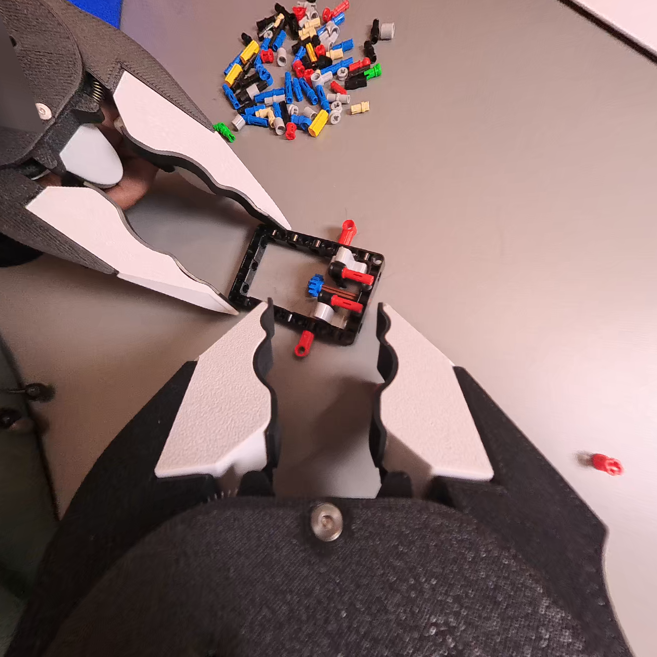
Judging by eye, the surface at (x=383, y=13) is 20.4 cm from the camera.
The surface at (x=533, y=218) is at a depth of 15.5 cm.
The surface at (x=452, y=557) has a depth from the camera of 4.5 cm.
Going straight from the surface at (x=257, y=354) to the surface at (x=533, y=218) covers 16.8 cm.
Measured from the camera, the surface at (x=159, y=489) is 5.8 cm away.
From where the picture was taken, the surface at (x=257, y=354) is about 9.6 cm away.
Of the surface at (x=94, y=213) and the surface at (x=211, y=17), the one with the larger depth is the surface at (x=211, y=17).
